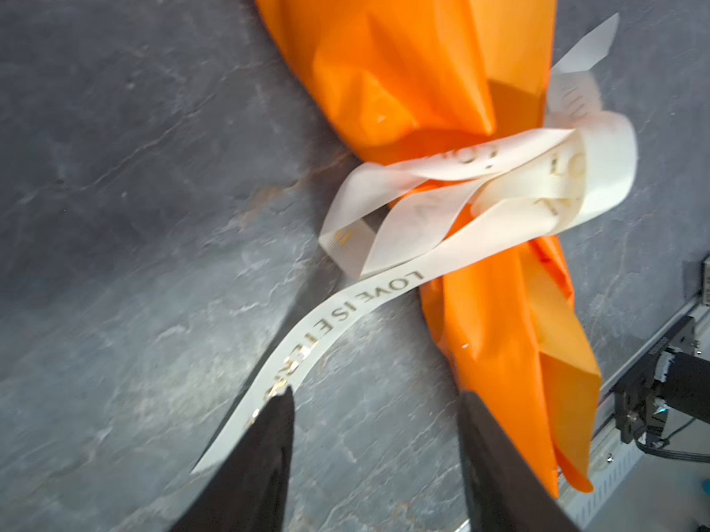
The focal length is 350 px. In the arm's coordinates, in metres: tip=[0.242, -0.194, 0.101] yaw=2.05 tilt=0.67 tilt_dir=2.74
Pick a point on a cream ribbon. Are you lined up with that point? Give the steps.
Cream ribbon: at (509, 181)
Going straight down, the gripper lands at: (265, 319)
Error right in the image ~ 0.076 m
Error up in the image ~ 0.061 m
Image right, in the arm's axes = (cos(yaw), sin(yaw)) = (cos(2.05), sin(2.05)) = (-0.461, 0.887)
Image up, in the arm's axes = (-sin(yaw), cos(yaw)) = (-0.887, -0.461)
Move = error right * image right + error up * image up = 0.076 * (-0.461, 0.887) + 0.061 * (-0.887, -0.461) = (-0.089, 0.039) m
Goal = tip + move = (0.242, -0.194) + (-0.089, 0.039) = (0.153, -0.155) m
Length of the move = sqrt((-0.089)**2 + 0.039**2) = 0.097 m
Lined up (within 0.02 m)? 0.097 >= 0.02, so no
